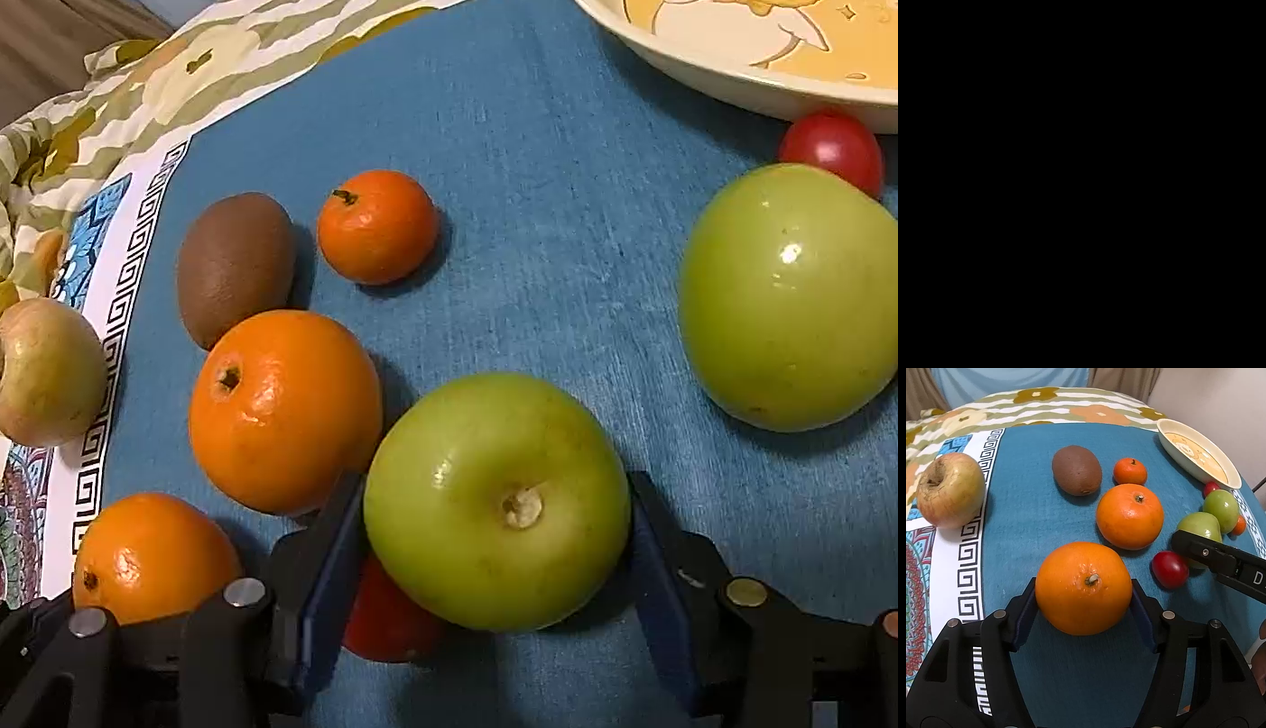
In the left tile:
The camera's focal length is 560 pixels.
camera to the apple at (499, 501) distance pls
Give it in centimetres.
Maybe 9.5 centimetres.
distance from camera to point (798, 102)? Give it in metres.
Somewhere near 0.113 metres.
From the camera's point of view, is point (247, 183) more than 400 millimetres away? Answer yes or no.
No
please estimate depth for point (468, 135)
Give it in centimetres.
Close to 19.8 centimetres.
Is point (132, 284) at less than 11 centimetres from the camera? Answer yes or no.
No
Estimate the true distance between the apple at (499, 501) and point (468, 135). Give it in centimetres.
My estimate is 15.2 centimetres.
